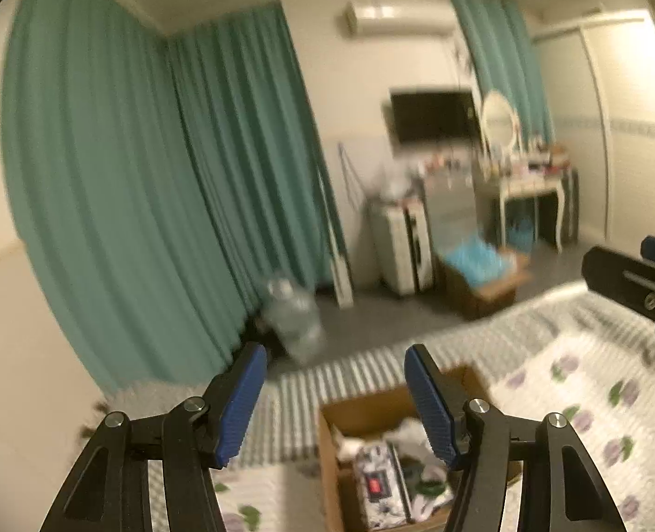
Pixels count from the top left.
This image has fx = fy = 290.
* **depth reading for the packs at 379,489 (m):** 0.23
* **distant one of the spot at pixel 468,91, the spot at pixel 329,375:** spot at pixel 468,91
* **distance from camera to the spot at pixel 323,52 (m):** 1.68
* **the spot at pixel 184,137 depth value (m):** 1.71
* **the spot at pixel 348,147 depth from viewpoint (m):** 1.92
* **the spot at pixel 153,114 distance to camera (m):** 1.26
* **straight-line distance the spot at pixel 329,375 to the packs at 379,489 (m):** 0.30
